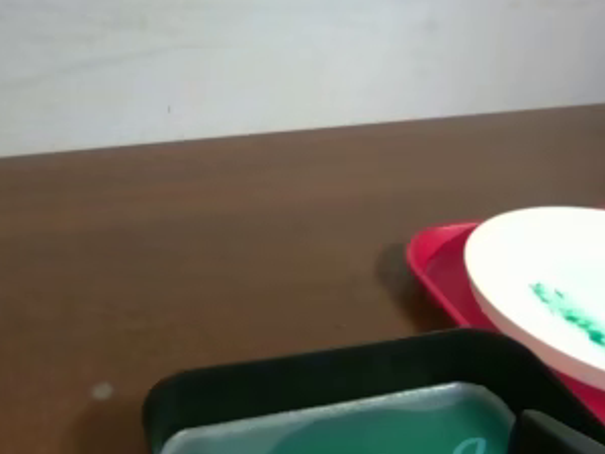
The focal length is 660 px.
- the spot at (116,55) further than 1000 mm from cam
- No.
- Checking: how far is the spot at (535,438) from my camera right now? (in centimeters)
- 9.5 cm or so.
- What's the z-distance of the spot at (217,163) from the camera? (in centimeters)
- Roughly 60.1 cm.
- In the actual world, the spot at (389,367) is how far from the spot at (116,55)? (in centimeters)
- It's about 38.7 cm.
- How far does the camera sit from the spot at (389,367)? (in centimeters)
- Approximately 34.0 cm.
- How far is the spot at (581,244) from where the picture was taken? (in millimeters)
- About 507 mm.
